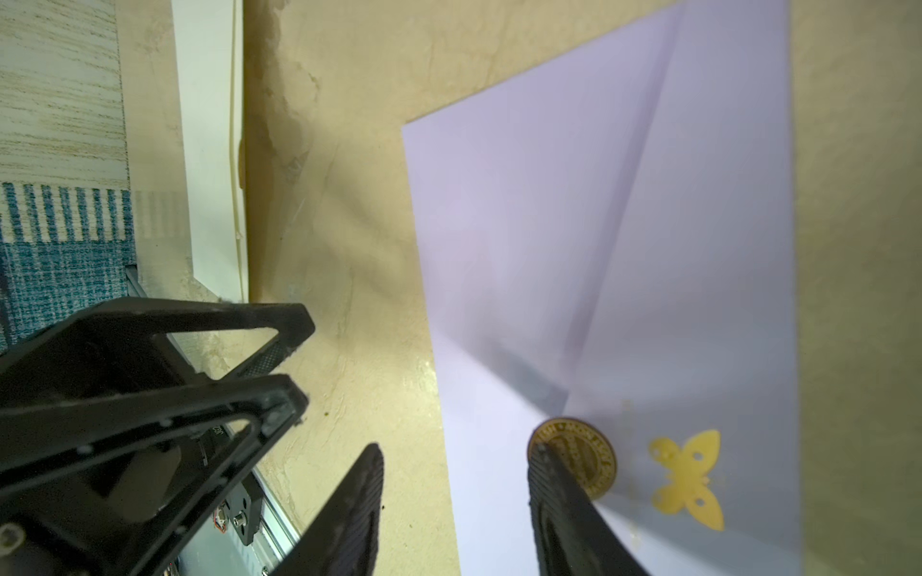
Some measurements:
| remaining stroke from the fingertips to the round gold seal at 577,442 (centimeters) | 1.1 |
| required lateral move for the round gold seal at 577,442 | right |
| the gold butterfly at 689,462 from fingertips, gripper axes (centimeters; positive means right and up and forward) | [6.4, 0.7, -0.2] |
